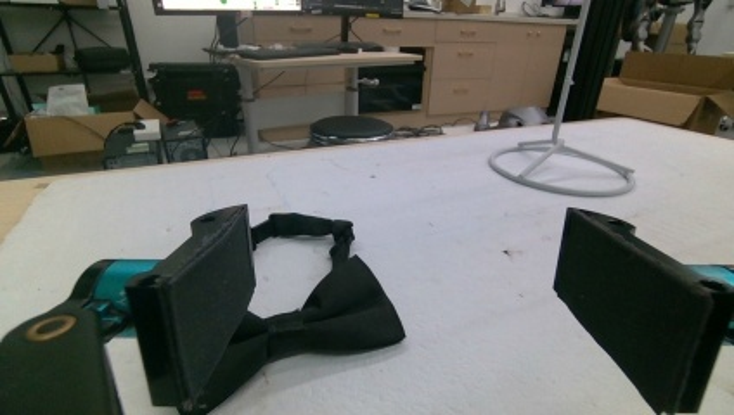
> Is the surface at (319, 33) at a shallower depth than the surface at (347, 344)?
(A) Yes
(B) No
B
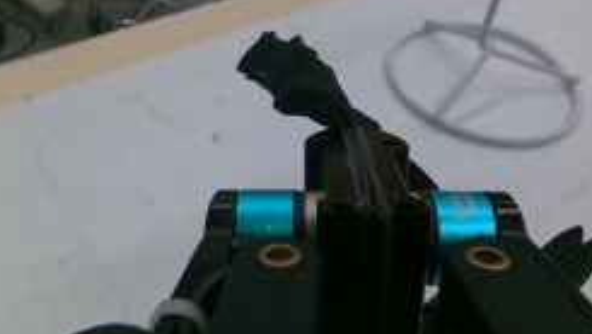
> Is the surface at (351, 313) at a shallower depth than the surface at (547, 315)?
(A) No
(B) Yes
A
